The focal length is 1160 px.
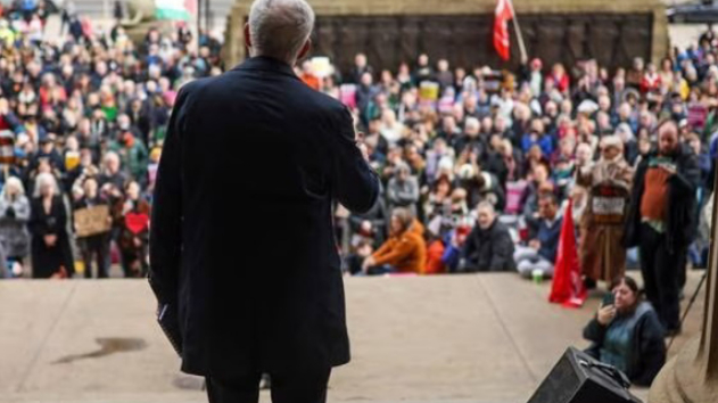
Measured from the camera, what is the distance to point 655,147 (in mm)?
8474

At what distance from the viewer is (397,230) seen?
10.5 metres

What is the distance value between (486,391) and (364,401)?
3.80 feet

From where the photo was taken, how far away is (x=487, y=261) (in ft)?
33.9

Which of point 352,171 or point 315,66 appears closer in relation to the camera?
point 352,171

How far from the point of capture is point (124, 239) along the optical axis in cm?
1165

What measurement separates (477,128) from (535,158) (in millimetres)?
1874

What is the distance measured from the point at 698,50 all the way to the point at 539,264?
17444 millimetres

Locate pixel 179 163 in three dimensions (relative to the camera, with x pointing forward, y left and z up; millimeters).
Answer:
(3616, 562, 119)

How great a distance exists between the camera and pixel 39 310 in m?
8.44

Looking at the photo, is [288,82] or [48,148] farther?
[48,148]

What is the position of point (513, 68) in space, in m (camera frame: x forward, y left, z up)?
(26.03, -3.44, 2.95)

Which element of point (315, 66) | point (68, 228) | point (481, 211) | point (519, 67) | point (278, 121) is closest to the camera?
point (278, 121)

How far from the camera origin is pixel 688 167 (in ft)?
36.4

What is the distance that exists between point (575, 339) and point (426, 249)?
2.90 meters

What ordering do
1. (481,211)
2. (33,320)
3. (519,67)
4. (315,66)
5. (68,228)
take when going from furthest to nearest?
(519,67) > (315,66) > (68,228) > (481,211) > (33,320)

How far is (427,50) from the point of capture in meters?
25.8

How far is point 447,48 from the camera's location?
25.9 m

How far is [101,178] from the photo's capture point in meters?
12.4

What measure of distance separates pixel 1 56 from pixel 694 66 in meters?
13.8

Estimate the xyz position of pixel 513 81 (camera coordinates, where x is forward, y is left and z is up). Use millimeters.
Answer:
(24009, -3170, 2464)

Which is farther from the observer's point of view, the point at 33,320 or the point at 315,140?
the point at 33,320

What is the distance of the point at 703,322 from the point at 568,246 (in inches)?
209
